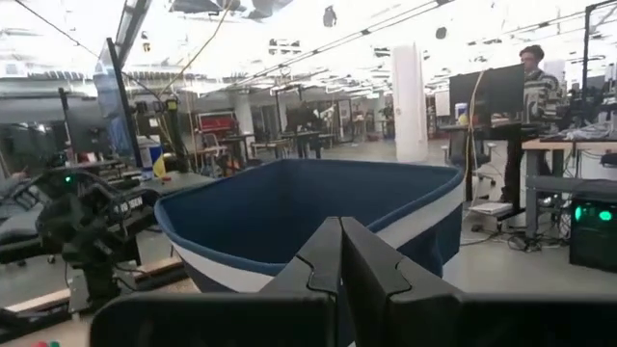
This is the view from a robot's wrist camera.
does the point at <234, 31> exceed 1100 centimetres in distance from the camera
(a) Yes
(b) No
b
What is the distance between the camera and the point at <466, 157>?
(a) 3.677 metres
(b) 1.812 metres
a
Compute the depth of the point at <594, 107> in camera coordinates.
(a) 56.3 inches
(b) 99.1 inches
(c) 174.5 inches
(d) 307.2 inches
b
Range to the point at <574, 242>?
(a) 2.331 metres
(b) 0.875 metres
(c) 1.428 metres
a
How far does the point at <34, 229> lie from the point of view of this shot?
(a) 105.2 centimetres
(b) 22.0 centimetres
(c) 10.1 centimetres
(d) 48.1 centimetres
a
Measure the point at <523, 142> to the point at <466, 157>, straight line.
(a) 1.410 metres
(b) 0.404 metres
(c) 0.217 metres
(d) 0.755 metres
d
